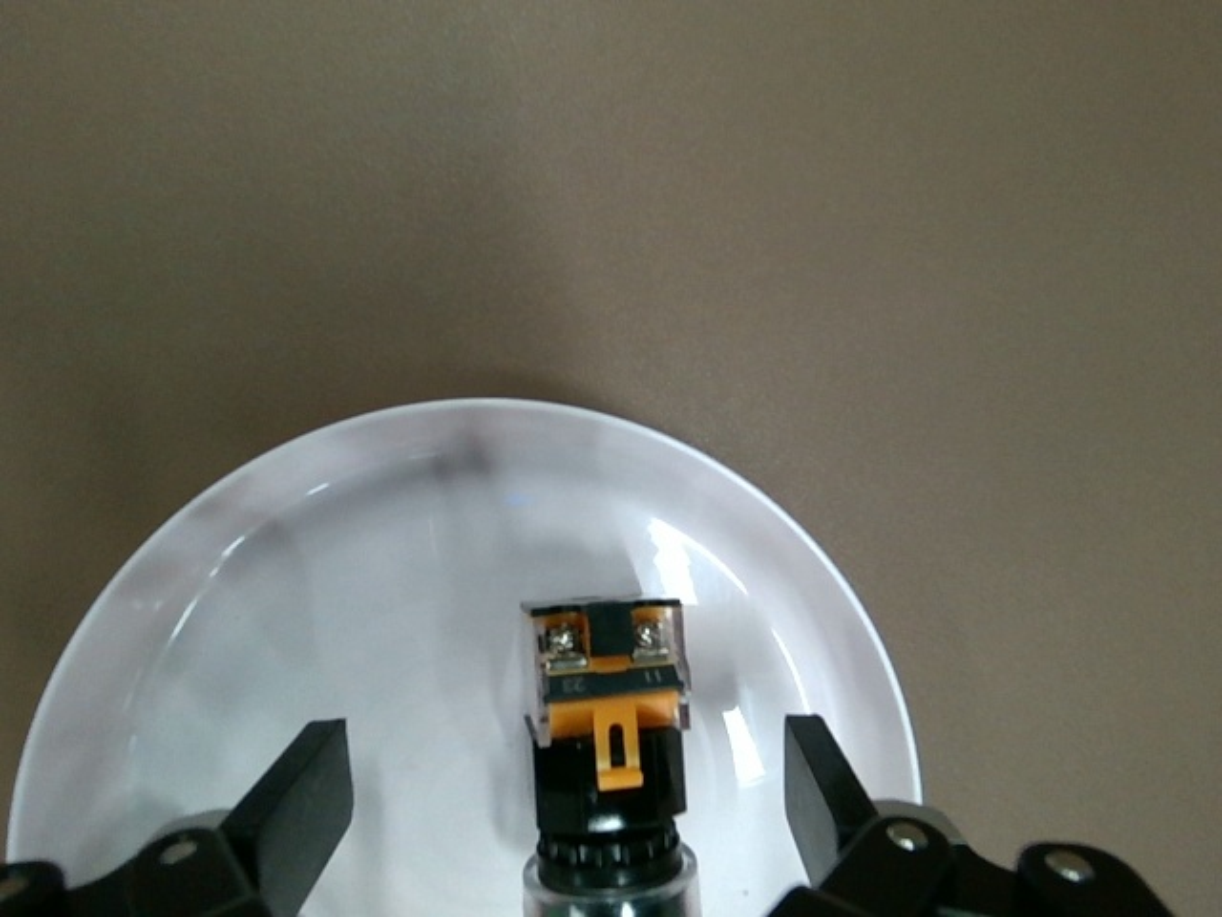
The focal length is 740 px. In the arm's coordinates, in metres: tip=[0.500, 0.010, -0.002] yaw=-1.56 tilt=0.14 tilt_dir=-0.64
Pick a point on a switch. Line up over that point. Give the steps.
Switch: pixel (608, 717)
Where the gripper would land: (567, 730)
Gap right in the image ~ 0.006 m
Gap up in the image ~ 0.015 m
Image right, in the arm's axes = (cos(yaw), sin(yaw)) = (cos(-1.56), sin(-1.56)) = (0.011, -1.000)
Image up, in the arm's axes = (-sin(yaw), cos(yaw)) = (1.000, 0.011)
Move = gap right * image right + gap up * image up = 0.006 * (0.011, -1.000) + 0.015 * (1.000, 0.011) = (0.015, -0.006) m
Goal = tip + move = (0.500, 0.010) + (0.015, -0.006) = (0.515, 0.004) m
Distance to move = sqrt(0.015**2 + (-0.006)**2) = 0.016 m
Lined up before the move (within 0.02 m)? 0.016 < 0.02, so yes
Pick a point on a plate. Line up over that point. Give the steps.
Plate: pixel (289, 614)
Where the gripper would land: (567, 730)
Gap right in the image ~ -0.059 m
Gap up in the image ~ 0.028 m
Image right, in the arm's axes = (cos(yaw), sin(yaw)) = (cos(-1.56), sin(-1.56)) = (0.011, -1.000)
Image up, in the arm's axes = (-sin(yaw), cos(yaw)) = (1.000, 0.011)
Move = gap right * image right + gap up * image up = -0.059 * (0.011, -1.000) + 0.028 * (1.000, 0.011) = (0.027, 0.059) m
Goal = tip + move = (0.500, 0.010) + (0.027, 0.059) = (0.527, 0.069) m
Distance to move = sqrt(0.027**2 + 0.059**2) = 0.065 m
Lined up before the move (within 0.02 m)? 0.065 >= 0.02, so no
